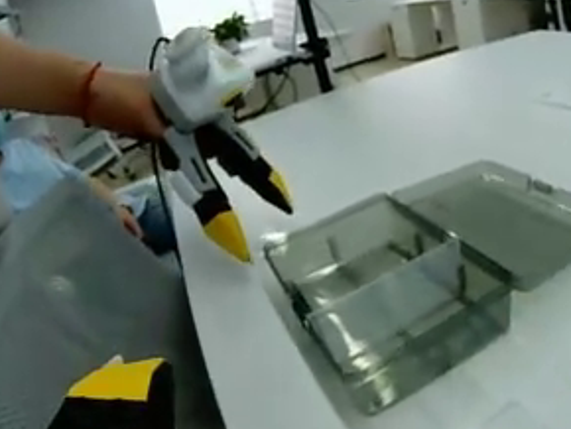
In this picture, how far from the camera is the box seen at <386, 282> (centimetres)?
approx. 25.2 centimetres
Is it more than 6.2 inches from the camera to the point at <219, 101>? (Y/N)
Y
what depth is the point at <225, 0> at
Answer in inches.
approx. 178.1 inches
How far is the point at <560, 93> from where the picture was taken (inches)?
approx. 22.1 inches
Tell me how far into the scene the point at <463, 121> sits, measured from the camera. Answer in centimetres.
approx. 57.0 centimetres
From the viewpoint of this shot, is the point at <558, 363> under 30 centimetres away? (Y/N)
Y
